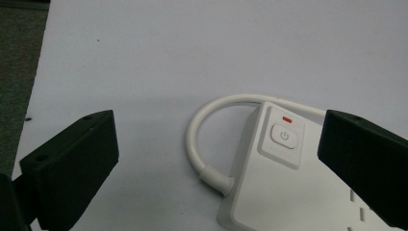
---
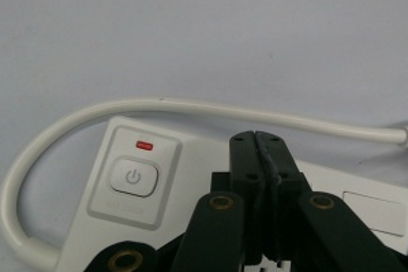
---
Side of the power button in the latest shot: left.
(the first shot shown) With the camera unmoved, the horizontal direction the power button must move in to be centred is left.
